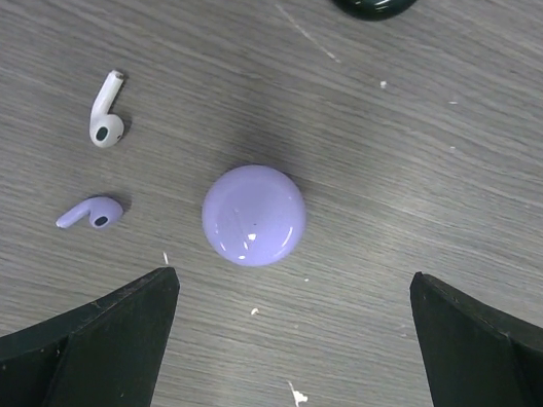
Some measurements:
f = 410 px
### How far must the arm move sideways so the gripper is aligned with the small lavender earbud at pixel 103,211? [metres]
0.087 m left

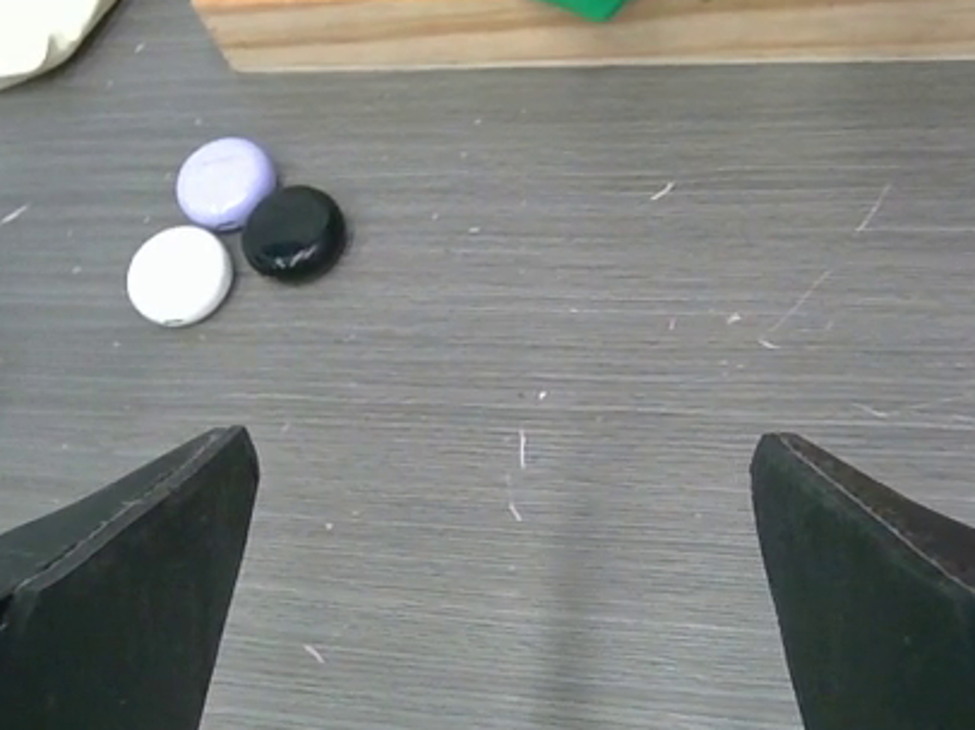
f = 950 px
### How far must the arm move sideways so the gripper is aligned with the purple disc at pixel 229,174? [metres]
0.135 m left

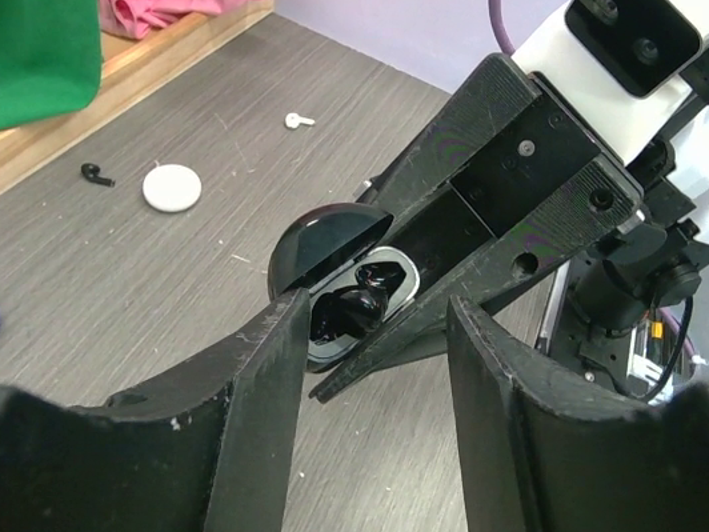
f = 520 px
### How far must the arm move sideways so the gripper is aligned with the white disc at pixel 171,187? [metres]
0.189 m left

